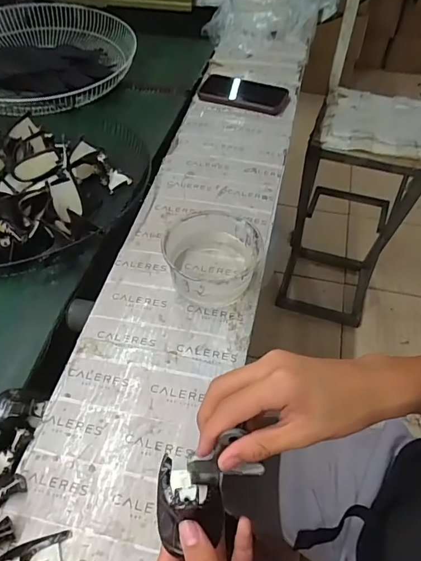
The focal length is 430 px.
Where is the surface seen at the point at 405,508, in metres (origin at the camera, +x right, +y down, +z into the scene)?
(0.172, 0.201, 0.374)

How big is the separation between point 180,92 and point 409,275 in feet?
3.683

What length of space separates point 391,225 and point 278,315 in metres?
0.472

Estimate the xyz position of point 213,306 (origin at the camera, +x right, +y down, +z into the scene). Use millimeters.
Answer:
(3, 32, 525)

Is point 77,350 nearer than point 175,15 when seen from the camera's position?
Yes

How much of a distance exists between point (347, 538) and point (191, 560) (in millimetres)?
254

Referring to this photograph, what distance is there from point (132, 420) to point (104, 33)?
1010 millimetres

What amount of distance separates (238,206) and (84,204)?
0.236m

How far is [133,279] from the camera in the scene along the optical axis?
553 millimetres

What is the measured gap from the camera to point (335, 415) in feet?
0.994

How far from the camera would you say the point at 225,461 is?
11.72 inches

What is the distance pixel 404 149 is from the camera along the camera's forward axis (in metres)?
1.034

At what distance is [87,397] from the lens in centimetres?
45.3

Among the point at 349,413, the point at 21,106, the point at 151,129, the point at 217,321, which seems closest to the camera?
the point at 349,413

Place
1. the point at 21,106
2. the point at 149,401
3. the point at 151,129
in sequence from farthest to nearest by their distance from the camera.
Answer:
1. the point at 151,129
2. the point at 21,106
3. the point at 149,401

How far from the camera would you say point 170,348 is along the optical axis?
0.490 meters

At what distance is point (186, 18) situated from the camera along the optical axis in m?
1.216

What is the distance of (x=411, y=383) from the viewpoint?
32.9 cm

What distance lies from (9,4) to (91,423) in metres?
1.101

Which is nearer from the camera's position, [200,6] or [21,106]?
[21,106]

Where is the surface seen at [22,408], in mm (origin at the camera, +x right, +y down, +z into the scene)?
(-204, 138, 455)

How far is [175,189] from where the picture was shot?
66.4 centimetres

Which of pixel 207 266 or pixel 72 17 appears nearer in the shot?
pixel 207 266
